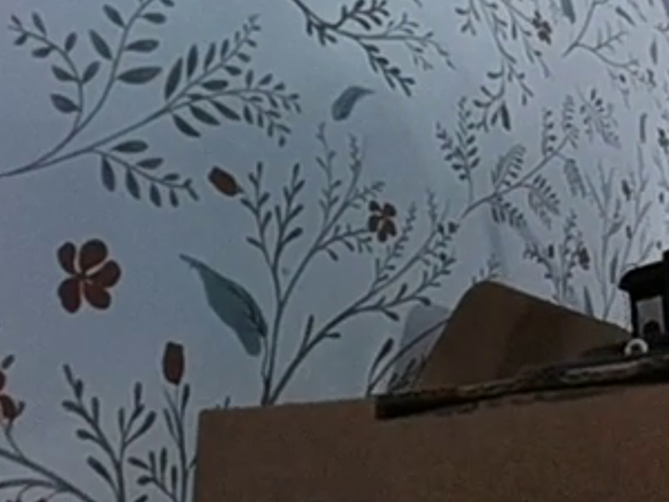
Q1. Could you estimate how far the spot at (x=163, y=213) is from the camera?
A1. The spot at (x=163, y=213) sits about 18.0 centimeters away.

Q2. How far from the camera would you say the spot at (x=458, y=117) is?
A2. 28.4 centimeters, roughly.

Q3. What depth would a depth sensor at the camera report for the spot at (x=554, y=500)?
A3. I'd say 9.8 centimeters.

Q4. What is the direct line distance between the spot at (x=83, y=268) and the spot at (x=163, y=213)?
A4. roughly 2.7 centimeters

